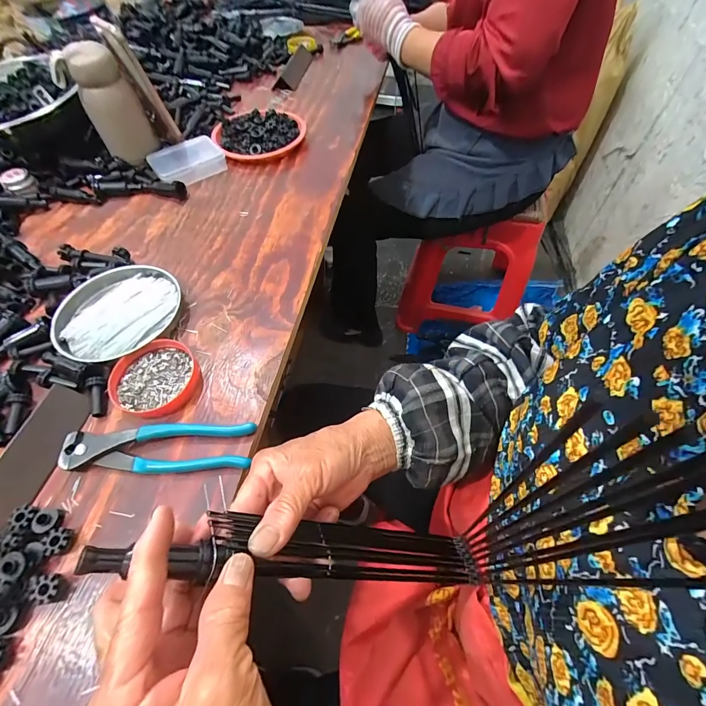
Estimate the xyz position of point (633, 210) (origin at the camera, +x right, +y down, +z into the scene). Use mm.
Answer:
(906, -460, 1122)

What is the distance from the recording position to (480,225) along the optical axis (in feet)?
2.75

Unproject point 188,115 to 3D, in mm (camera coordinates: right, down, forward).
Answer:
(-304, -437, 641)

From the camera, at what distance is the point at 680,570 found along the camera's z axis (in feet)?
0.47

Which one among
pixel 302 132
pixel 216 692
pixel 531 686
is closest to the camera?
pixel 216 692

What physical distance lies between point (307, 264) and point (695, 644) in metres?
0.43

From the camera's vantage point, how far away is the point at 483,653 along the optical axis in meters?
0.28

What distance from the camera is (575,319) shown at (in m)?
0.27

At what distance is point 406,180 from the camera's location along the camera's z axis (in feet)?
2.72

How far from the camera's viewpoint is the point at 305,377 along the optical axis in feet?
4.13

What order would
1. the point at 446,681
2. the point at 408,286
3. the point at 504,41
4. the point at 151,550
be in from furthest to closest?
the point at 408,286, the point at 504,41, the point at 446,681, the point at 151,550

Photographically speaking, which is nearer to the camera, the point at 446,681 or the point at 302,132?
the point at 446,681

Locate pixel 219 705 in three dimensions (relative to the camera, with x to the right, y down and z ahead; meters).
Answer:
(-0.057, 0.150, 0.148)

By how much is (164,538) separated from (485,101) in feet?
2.46

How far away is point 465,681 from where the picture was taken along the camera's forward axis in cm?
33.8

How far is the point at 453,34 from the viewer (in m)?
0.53

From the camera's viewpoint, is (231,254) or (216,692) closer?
(216,692)

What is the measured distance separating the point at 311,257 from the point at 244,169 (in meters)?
0.25

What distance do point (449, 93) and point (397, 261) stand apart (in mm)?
983

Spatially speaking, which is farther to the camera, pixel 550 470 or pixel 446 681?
pixel 446 681

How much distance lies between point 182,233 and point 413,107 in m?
0.63

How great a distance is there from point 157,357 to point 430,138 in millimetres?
799

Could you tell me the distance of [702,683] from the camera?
0.415 ft
